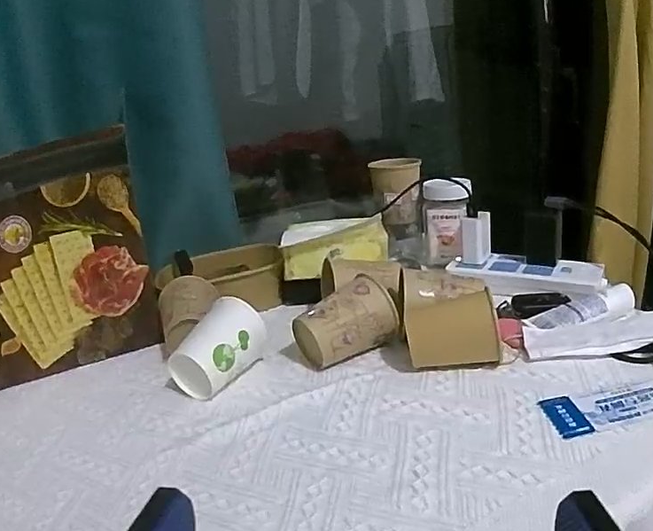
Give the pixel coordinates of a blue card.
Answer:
(599, 411)

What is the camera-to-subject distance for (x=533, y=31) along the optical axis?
106.4 cm

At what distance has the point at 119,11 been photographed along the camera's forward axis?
59.9 centimetres

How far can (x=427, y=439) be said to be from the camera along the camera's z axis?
0.395 meters

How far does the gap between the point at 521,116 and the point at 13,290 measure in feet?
3.495

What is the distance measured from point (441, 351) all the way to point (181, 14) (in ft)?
1.634

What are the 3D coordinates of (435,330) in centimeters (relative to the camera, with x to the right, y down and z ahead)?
(9.6, 5.7, 47.3)

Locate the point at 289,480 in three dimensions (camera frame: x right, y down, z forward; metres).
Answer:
(-0.029, 0.153, 0.371)

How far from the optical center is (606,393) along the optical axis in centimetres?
41.1

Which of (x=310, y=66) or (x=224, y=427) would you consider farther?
(x=310, y=66)

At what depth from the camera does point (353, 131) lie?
1.199 m

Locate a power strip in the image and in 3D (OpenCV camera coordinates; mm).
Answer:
(528, 277), at (235, 9, 605)

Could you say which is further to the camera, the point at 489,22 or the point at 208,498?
the point at 489,22

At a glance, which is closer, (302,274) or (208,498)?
(208,498)

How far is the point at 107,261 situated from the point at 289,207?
59.3cm

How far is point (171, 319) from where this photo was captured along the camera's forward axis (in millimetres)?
571

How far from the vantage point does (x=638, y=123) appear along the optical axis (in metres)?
0.905

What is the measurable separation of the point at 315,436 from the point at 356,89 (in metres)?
0.931

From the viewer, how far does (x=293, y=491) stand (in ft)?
1.176
